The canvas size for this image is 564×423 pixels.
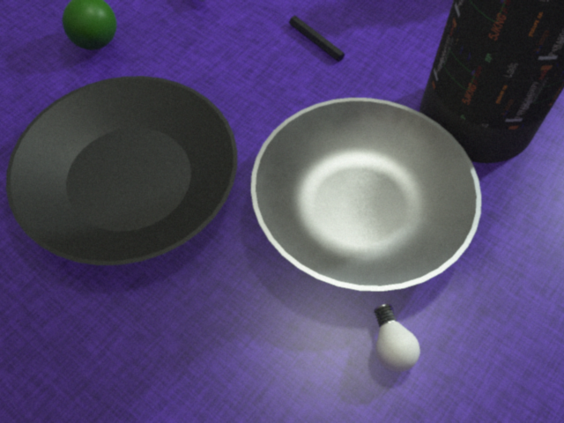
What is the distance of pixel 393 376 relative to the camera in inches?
14.18

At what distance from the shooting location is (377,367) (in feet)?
1.191

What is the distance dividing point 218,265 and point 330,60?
0.206 meters

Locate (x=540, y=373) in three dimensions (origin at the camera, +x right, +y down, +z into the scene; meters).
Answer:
(0.157, 0.098, 0.363)

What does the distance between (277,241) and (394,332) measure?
0.090 metres

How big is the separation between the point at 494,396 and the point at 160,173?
0.265m

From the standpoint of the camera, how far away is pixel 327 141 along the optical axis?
1.429 ft

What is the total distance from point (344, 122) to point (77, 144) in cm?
19.8

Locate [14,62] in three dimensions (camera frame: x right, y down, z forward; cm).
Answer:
(-22.3, -12.4, 48.8)

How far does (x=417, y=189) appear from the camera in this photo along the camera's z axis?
0.423 metres

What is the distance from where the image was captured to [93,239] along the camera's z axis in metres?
0.394

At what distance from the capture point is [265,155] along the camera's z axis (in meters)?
0.408

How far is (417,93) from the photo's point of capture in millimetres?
475

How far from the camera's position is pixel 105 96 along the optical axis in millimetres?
447

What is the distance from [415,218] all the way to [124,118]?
228 mm

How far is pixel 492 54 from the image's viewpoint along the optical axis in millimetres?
358

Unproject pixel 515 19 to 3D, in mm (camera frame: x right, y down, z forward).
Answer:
(130, -107, 333)

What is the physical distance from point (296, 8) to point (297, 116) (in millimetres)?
152
